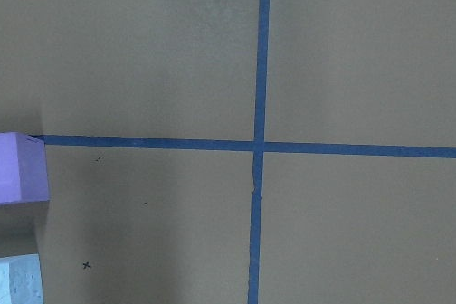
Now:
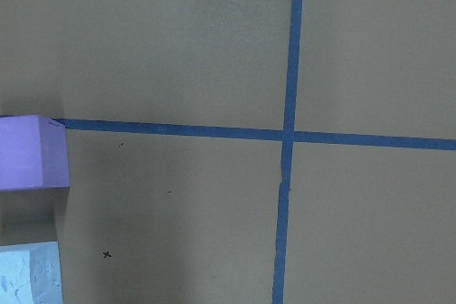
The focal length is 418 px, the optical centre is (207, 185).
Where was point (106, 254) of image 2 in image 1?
[86, 265]
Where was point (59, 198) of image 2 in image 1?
[39, 212]
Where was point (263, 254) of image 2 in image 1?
[238, 261]
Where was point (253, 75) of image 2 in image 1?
[224, 89]
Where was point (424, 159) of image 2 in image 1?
[389, 166]
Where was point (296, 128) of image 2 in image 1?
[266, 139]
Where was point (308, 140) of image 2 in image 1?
[277, 150]
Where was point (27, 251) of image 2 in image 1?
[7, 263]
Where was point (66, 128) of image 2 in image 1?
[45, 144]
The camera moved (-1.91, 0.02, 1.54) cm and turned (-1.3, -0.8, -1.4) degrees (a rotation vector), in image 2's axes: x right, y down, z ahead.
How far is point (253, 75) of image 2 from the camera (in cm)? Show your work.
Same point in image 1: (224, 89)
Lens distortion: small
Corrected for the turn = (224, 89) rotated by (1.3, 0.8, 1.4) degrees = (232, 79)
Shift in x = 232 − 253 = -21 px
Pixels from centre = 232 − 207 = 25 px
Depth = (focal length × move right − pixels from centre × move ahead) / shift = (418 × (-1.91) − 25 × 1.54) / (-21) = (-798.38 − 38.5) / (-21) = -836.88 / (-21) = 39.9 cm
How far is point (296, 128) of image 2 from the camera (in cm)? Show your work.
Same point in image 1: (266, 139)
Lens distortion: small
Corrected for the turn = (266, 139) rotated by (1.3, 0.8, 1.4) degrees = (273, 131)
Shift in x = 273 − 296 = -23 px
Pixels from centre = 273 − 207 = 66 px
Depth = (focal length × move right − pixels from centre × move ahead) / shift = (418 × (-1.91) − 66 × 1.54) / (-23) = (-798.38 − 101.64) / (-23) = -900.02 / (-23) = 39.1 cm
